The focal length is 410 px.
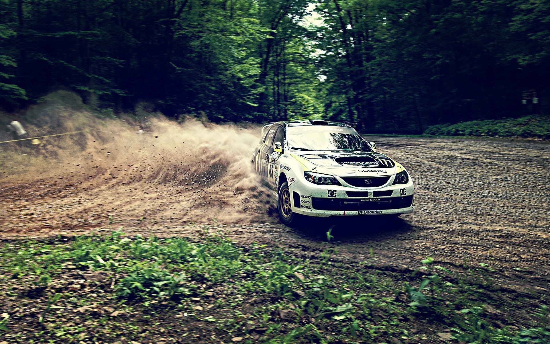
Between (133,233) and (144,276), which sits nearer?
(144,276)

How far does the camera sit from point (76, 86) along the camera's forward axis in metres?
18.2

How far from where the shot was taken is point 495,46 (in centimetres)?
2572

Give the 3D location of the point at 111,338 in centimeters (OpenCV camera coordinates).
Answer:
(-139, 141, 344)

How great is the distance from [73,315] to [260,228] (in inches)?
141

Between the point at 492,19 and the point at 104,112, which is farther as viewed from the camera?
the point at 492,19

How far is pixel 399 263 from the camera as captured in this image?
533 cm

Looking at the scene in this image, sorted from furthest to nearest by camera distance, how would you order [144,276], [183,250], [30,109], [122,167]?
[30,109] > [122,167] > [183,250] > [144,276]

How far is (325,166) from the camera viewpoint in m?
6.68

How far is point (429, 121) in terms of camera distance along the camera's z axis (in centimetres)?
3156

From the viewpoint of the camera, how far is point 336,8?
35094mm

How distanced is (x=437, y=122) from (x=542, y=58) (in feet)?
28.4

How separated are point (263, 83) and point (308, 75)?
23.1 ft

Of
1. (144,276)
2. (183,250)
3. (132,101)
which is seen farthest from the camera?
(132,101)

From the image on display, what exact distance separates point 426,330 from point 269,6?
3253 cm

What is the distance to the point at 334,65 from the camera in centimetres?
3584

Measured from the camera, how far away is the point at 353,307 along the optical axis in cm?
416

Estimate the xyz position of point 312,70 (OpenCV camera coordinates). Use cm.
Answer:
(341, -916, 3656)

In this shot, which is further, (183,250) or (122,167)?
(122,167)

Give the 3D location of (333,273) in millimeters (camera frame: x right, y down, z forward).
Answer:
(723, 1247, 4992)

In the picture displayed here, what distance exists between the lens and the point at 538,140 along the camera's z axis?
18.3m

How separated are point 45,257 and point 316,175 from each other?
13.0 ft

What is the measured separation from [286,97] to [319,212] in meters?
28.6
